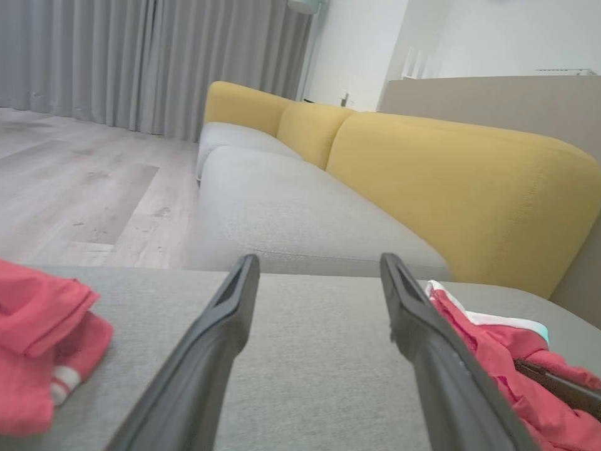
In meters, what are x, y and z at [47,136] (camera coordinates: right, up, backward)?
(-1.733, 0.609, -2.160)

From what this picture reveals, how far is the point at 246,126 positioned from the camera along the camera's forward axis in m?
2.60

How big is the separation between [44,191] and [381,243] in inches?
56.64

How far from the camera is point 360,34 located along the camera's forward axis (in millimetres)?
2141

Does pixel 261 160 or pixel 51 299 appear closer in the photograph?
pixel 51 299

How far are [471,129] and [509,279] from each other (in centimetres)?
43.4

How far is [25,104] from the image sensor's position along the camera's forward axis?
2.84m

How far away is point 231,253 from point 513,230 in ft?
2.02

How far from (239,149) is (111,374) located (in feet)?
4.15

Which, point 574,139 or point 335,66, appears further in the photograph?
point 335,66

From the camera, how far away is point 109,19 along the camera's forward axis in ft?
9.23

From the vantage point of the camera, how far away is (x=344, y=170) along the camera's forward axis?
144.9 cm

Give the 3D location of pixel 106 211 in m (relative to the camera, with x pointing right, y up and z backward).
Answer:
(-0.799, 0.057, -1.294)

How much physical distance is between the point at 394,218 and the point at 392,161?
219 mm

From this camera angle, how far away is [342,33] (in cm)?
244.3

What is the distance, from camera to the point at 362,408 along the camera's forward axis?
0.21 meters

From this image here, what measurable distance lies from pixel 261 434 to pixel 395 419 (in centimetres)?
9.7

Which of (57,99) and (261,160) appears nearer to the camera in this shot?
(261,160)

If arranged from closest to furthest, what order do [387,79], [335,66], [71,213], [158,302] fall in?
[158,302], [71,213], [387,79], [335,66]

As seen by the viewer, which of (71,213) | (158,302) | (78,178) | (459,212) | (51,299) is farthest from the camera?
(78,178)

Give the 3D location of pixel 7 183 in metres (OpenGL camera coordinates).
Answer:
(-1.248, 0.181, -1.329)

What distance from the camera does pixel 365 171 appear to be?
125.5cm

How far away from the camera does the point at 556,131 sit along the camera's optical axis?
34.08 inches
